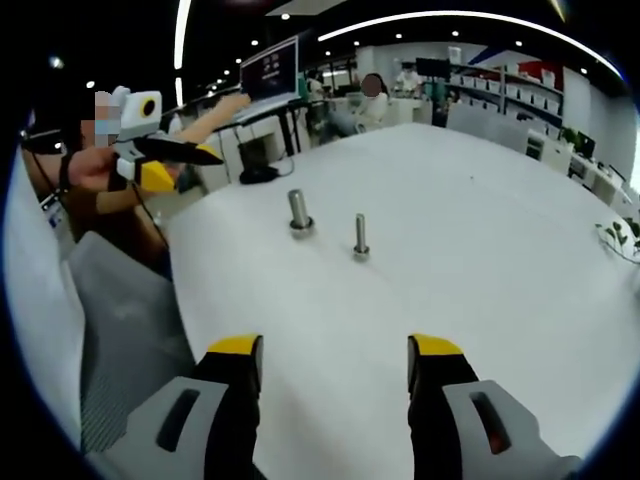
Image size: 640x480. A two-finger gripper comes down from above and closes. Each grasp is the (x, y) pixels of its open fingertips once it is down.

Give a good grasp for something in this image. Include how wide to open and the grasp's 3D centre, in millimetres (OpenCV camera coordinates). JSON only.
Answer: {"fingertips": [[280, 216], [317, 205]], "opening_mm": 54, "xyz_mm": [-40, -46, 289]}

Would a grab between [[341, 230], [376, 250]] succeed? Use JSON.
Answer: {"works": true}

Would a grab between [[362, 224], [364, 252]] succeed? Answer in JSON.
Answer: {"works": true}

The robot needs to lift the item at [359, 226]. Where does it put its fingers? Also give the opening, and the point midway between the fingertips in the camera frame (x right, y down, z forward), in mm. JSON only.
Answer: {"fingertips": [[346, 229], [375, 246]], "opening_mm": 45, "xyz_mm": [37, -7, 243]}

